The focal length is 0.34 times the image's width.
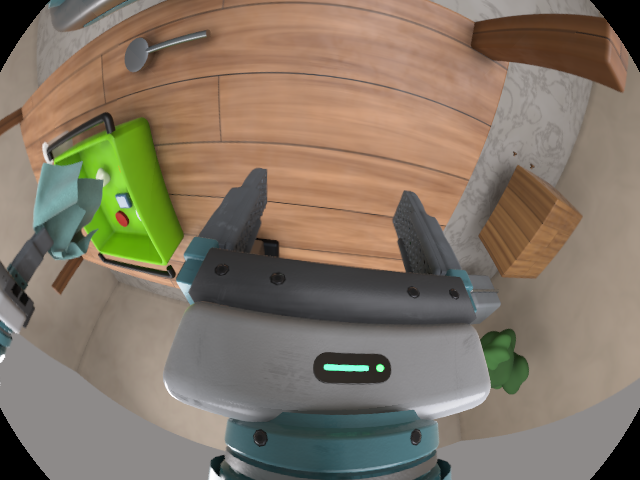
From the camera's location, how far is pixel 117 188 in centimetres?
40.4

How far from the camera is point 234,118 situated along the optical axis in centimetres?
32.8

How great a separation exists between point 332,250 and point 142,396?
9.395 ft

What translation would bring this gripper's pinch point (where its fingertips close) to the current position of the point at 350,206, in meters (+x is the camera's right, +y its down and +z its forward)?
(0.054, -0.038, 0.299)

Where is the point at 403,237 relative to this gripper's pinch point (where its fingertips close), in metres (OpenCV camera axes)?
(0.045, 0.030, -0.013)

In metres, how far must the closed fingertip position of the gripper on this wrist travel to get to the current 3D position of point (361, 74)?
0.268

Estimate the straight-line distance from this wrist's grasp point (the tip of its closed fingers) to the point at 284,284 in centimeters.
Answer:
10.1

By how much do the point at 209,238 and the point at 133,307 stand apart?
3523 millimetres

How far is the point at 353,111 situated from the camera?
0.317 m

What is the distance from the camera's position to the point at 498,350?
0.952m

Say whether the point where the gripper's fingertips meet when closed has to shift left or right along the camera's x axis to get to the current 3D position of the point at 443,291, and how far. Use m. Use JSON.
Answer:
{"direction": "right", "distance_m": 0.033}

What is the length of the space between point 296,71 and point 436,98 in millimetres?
239

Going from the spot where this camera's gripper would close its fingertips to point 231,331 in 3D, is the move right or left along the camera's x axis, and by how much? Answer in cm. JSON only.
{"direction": "left", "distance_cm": 3.2}

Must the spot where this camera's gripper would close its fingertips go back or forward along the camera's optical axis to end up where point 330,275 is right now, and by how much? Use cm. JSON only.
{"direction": "back", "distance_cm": 8.4}

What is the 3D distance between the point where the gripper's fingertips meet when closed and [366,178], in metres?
0.279

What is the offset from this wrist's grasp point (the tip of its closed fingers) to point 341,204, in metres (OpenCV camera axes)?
(0.035, -0.042, 0.297)

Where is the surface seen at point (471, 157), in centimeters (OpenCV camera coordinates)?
(30.7, -16.7, 34.5)

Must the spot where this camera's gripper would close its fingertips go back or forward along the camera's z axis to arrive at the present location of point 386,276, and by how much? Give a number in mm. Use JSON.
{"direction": "back", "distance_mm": 81}

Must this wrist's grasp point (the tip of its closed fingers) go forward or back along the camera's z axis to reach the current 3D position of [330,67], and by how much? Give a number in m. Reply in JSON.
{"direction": "forward", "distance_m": 0.118}

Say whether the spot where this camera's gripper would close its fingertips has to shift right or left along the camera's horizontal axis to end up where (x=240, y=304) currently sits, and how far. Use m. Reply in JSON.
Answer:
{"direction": "left", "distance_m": 0.032}
